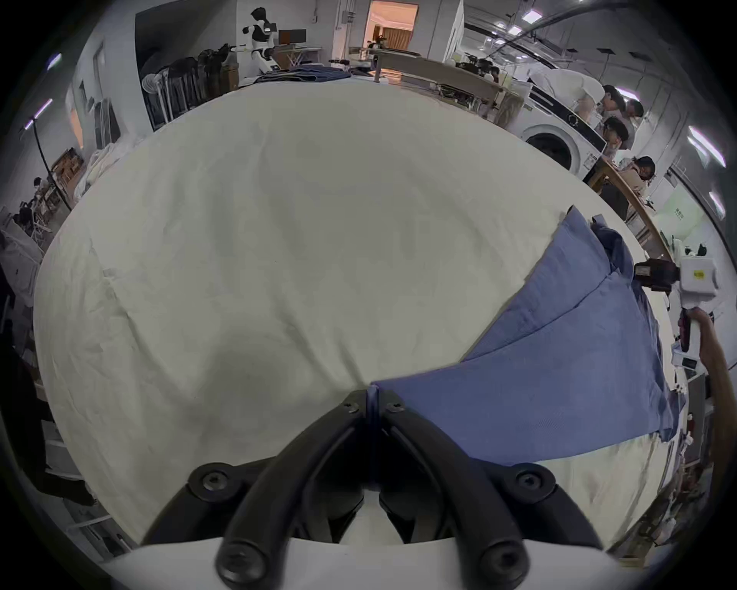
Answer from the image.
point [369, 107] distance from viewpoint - 310 millimeters
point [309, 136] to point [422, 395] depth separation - 89 millimeters
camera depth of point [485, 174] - 233 millimeters
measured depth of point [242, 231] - 139 millimeters
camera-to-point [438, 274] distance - 144 millimeters
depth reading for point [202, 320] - 106 millimeters
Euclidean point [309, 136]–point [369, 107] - 200 millimeters
